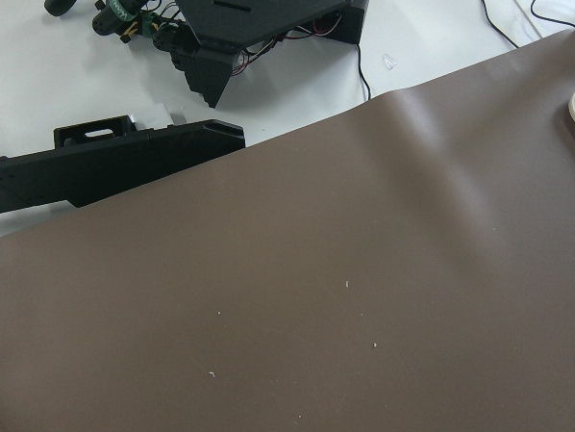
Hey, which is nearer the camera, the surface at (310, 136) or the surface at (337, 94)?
the surface at (310, 136)
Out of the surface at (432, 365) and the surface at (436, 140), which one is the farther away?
the surface at (436, 140)
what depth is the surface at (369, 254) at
52.2 cm
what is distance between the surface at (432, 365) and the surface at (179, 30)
54.4 cm
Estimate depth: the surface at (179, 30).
62.9 cm
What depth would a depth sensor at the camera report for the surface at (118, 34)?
68.7 cm
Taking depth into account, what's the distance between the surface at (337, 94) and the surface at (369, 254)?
30.2 cm
